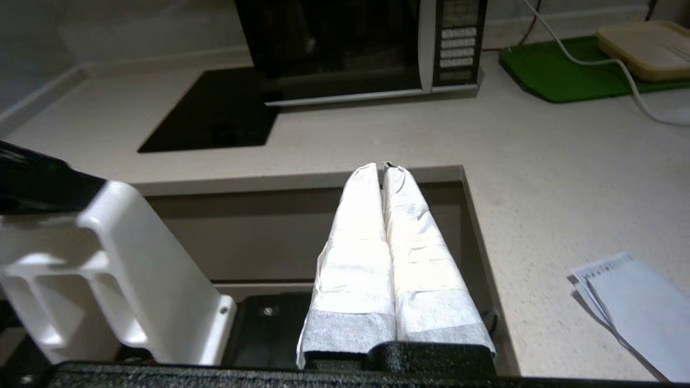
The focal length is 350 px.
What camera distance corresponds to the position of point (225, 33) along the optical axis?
3.577 feet

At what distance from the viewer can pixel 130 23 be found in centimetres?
109.8

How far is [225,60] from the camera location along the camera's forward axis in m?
1.12

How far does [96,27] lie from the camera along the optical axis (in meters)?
1.11

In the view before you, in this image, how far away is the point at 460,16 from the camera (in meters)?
0.64

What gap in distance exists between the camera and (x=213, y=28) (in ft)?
3.56

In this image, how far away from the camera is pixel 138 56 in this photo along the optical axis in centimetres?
115.9

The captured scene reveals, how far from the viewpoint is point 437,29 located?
2.148 ft

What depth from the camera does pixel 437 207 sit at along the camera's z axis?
666mm
